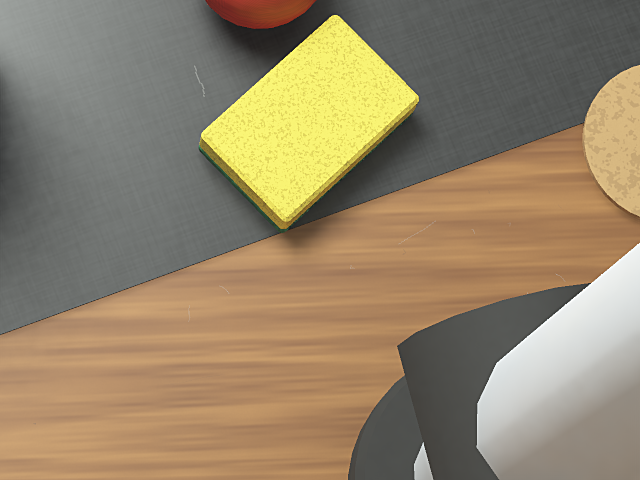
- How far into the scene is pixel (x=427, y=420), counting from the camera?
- 99.1 centimeters
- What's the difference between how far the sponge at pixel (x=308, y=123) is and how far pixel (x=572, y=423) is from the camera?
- 29.6 centimeters
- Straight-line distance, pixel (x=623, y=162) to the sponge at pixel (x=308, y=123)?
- 16.3 centimeters
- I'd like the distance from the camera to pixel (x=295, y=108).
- 115.7 centimeters
